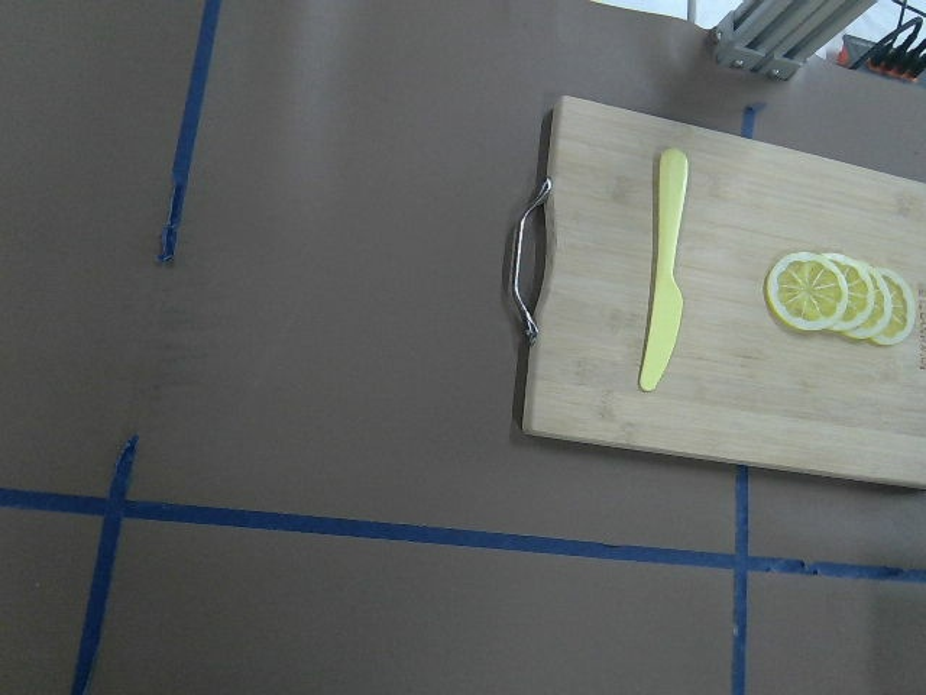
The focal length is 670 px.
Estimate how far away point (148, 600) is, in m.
0.379
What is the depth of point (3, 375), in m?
0.381
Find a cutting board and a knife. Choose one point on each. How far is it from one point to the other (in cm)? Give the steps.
Cutting board: at (812, 404), depth ≈ 47.9 cm
Knife: at (663, 274), depth ≈ 46.8 cm
Gap in the image plane ≈ 14.3 cm
Depth gap = 47.9 − 46.8 = 1.1 cm
Total distance = √(gap in the image plane² + depth gap²) = √(14.3² + 1.1²) = 14.3 cm
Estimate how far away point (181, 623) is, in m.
0.381
